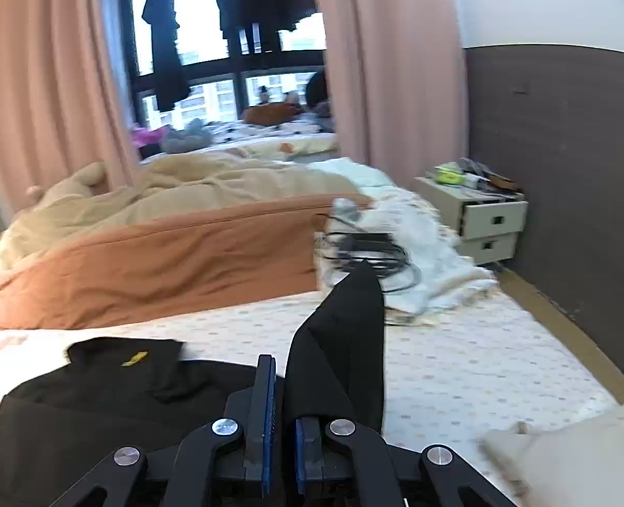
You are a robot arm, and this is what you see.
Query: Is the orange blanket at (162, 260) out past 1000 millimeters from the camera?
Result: No.
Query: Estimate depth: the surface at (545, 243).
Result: 1324 millimeters.
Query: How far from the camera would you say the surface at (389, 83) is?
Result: 1412 millimeters.
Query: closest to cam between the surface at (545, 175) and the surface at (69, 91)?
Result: The surface at (69, 91).
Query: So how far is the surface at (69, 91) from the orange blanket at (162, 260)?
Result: 1098 millimeters.
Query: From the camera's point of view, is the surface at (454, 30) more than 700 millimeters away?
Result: Yes.
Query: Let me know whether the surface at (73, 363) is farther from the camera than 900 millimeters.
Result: No.
